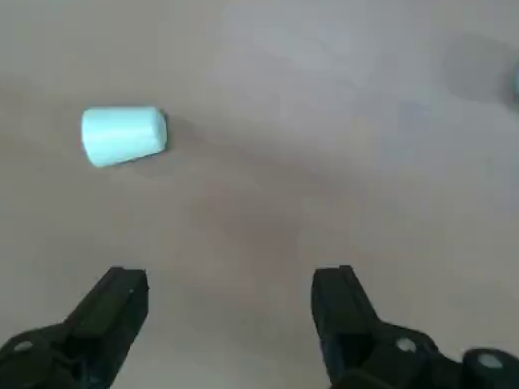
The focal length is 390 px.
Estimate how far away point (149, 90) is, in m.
0.502
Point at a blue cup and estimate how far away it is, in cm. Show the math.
Location: (119, 134)
Edges: (82, 137), (166, 137)
Size in the image = 166 − 82 = 84 px
Real size ≈ 9.6 cm
Distance from the camera = focal length × real size ÷ size in the image = 390 × 9.6 ÷ 84 = 44.6 cm
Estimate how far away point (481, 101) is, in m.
0.465
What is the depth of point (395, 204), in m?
0.494
